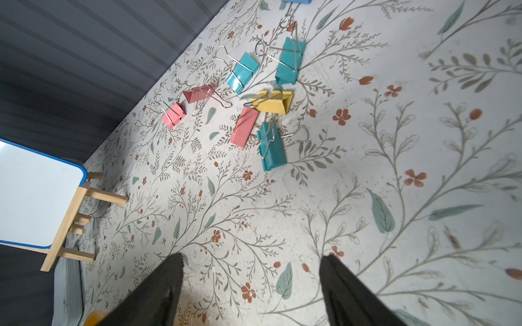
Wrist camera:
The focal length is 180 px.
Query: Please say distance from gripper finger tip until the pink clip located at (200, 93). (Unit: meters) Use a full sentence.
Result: The separation between the fingertips and the pink clip located at (200, 93) measures 0.263 meters.
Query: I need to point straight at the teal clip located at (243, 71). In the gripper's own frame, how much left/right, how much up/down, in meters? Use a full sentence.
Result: The in-plane displacement from the gripper axis to the teal clip located at (243, 71) amounts to 0.016 meters to the left and 0.075 meters up.
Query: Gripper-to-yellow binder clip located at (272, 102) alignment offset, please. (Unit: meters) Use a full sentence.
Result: Centering the claw on the yellow binder clip located at (272, 102) means moving it 0.022 meters to the right and 0.046 meters up.
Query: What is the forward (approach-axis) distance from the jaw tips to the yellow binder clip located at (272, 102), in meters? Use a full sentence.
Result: In the gripper's forward direction, the gap from the tips to the yellow binder clip located at (272, 102) measures 0.168 meters.
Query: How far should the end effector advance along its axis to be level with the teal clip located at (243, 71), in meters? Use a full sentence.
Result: Along the tool axis, the teal clip located at (243, 71) sits beyond the tool tip by 0.236 meters.
